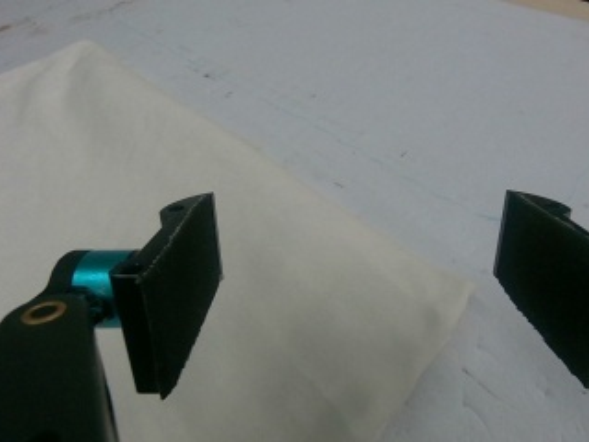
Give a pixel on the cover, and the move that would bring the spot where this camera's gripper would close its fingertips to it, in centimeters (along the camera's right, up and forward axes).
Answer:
(115, 185), offset (-11.0, 2.5, 10.5)

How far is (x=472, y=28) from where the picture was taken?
0.279m

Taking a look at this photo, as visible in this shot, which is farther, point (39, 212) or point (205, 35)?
point (205, 35)

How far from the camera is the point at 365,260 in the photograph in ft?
0.549

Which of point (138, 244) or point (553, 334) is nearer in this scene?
point (553, 334)

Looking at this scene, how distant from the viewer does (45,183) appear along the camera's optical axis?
0.227 meters

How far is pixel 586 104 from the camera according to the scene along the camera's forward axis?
0.702 ft

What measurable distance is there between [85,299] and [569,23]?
0.342 meters

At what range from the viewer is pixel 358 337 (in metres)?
0.146

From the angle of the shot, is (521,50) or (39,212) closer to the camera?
(39,212)

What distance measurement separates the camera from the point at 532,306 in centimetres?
8.8

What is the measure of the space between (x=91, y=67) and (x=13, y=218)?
0.496 ft

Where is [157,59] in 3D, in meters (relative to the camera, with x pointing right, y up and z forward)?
(-0.102, 0.121, 0.305)

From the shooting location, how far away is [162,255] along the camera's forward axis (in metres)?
0.078

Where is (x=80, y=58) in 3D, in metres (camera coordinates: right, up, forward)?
(-0.167, 0.128, 0.322)

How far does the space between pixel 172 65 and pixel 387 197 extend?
20.0cm

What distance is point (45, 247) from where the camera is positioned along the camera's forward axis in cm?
19.4

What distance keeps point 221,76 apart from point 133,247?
0.146 meters
